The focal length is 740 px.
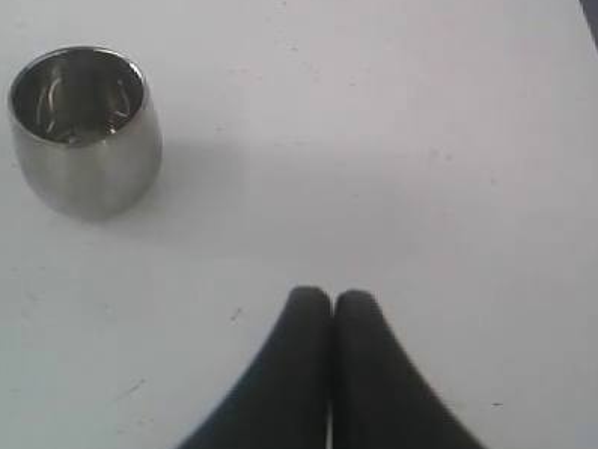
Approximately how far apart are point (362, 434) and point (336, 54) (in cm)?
45.3

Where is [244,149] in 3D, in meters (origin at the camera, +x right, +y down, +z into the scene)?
(-0.034, -0.046, 0.461)

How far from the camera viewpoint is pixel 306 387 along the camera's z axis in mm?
90

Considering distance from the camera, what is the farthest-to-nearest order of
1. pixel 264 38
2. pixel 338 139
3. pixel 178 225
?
pixel 264 38, pixel 338 139, pixel 178 225

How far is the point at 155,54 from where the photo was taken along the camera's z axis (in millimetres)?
499

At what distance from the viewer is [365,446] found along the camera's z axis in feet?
0.254

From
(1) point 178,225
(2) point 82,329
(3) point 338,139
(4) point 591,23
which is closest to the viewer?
(2) point 82,329

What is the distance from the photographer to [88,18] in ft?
1.680

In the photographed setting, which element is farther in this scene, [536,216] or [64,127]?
[536,216]

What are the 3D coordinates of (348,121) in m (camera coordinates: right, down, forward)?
(0.032, -0.067, 0.479)

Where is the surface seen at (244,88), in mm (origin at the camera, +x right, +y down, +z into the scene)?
(-36, -90, 488)

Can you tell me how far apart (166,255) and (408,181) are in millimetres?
152

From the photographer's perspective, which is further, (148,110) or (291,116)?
(291,116)

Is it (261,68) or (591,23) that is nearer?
(261,68)

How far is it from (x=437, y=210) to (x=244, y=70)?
162mm

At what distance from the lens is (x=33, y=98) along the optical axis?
39.0 centimetres

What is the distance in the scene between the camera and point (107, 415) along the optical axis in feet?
1.222

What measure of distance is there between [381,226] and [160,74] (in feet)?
0.592

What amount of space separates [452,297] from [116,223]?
193 millimetres

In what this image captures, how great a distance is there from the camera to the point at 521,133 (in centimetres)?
48.4

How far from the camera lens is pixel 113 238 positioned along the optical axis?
422mm

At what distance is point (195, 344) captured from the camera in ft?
1.290

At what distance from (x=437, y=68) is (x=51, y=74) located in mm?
257
